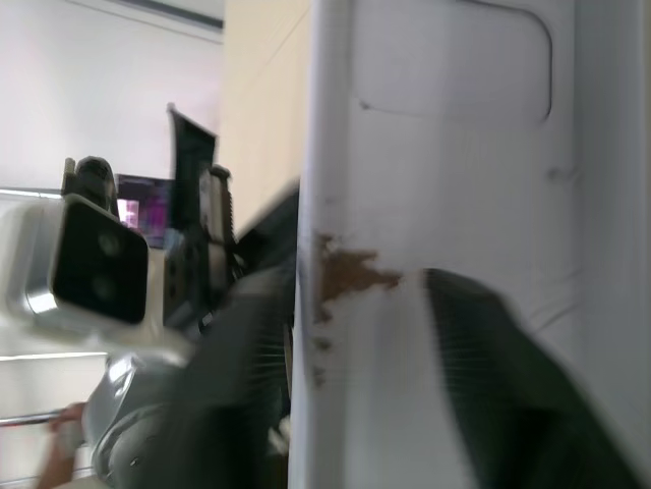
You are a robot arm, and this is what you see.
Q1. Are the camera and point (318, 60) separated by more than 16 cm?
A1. No

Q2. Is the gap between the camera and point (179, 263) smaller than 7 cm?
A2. No

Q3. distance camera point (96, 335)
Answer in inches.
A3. 5.5 in from the camera.

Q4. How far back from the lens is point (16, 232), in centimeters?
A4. Point (16, 232) sits about 12.2 cm away.

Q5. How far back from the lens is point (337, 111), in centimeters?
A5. Around 9.9 cm.

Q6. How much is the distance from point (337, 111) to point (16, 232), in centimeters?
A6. 10.4 cm or so.

